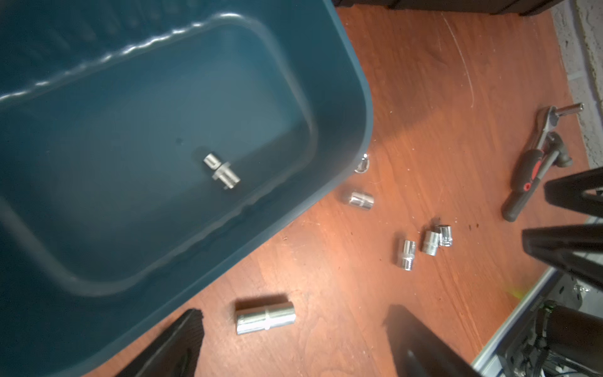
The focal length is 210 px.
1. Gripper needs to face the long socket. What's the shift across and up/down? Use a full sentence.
Aiming the tool tip at the long socket without moving forward requires 27 millimeters to the left and 74 millimeters down.
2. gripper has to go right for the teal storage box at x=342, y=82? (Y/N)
Y
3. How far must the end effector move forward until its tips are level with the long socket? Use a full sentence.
To be level with the long socket, the gripper must still advance 47 millimeters.
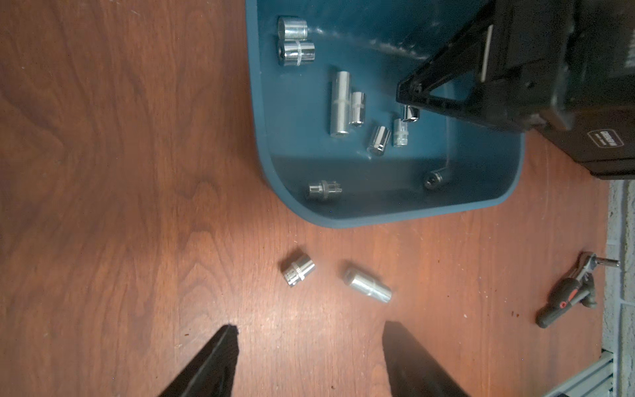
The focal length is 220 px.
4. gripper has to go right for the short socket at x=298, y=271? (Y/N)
N
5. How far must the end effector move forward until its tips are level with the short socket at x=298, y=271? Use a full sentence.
To be level with the short socket at x=298, y=271, the gripper must still advance 73 millimeters.
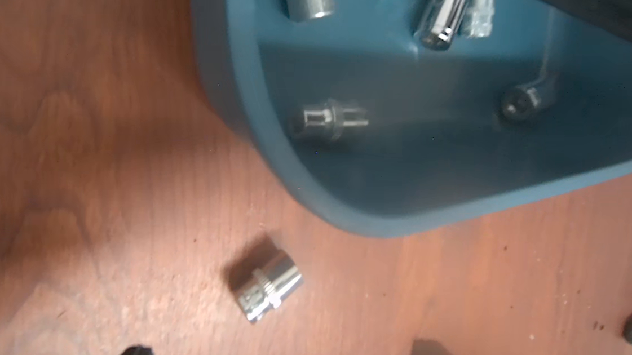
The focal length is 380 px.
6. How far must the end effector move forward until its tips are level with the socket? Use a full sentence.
To be level with the socket, the gripper must still advance 42 millimeters.
